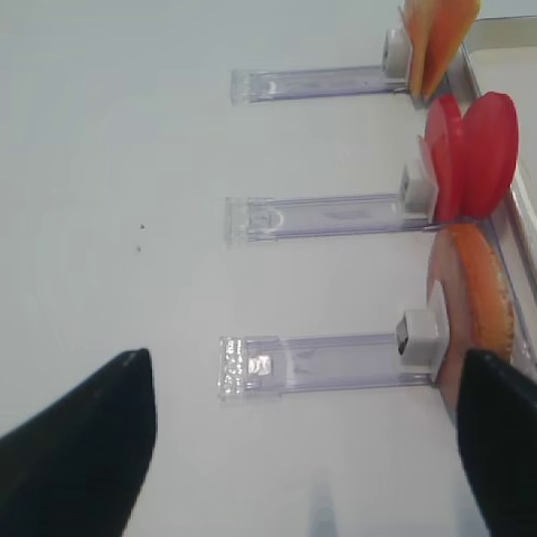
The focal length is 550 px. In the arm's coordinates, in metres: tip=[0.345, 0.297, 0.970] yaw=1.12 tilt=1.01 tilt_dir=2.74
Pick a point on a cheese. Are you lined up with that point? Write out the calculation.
Cheese: pixel (435, 34)
Going straight down, the gripper lands at: (332, 528)
Gap right in the picture ≈ 0.095 m
Gap up in the picture ≈ 0.337 m
Picture right, in the arm's axes = (cos(yaw), sin(yaw)) = (cos(1.12), sin(1.12)) = (0.436, 0.900)
Picture up, in the arm's axes = (-sin(yaw), cos(yaw)) = (-0.900, 0.436)
Move = gap right * picture right + gap up * picture up = 0.095 * (0.436, 0.900) + 0.337 * (-0.900, 0.436) = (-0.262, 0.232) m
Goal = tip + move = (0.345, 0.297) + (-0.262, 0.232) = (0.083, 0.529) m
Length of the move = sqrt((-0.262)^2 + 0.232^2) = 0.350 m
Lined up (within 0.02 m)? 0.350 >= 0.02, so no
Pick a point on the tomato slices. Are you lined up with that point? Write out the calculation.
Tomato slices: pixel (474, 151)
Going straight down, the gripper lands at: (332, 528)
Gap right in the picture ≈ 0.097 m
Gap up in the picture ≈ 0.198 m
Picture right, in the arm's axes = (cos(yaw), sin(yaw)) = (cos(1.12), sin(1.12)) = (0.436, 0.900)
Picture up, in the arm's axes = (-sin(yaw), cos(yaw)) = (-0.900, 0.436)
Move = gap right * picture right + gap up * picture up = 0.097 * (0.436, 0.900) + 0.198 * (-0.900, 0.436) = (-0.136, 0.174) m
Goal = tip + move = (0.345, 0.297) + (-0.136, 0.174) = (0.209, 0.471) m
Length of the move = sqrt((-0.136)^2 + 0.174^2) = 0.221 m
Lined up (within 0.02 m)? 0.221 >= 0.02, so no
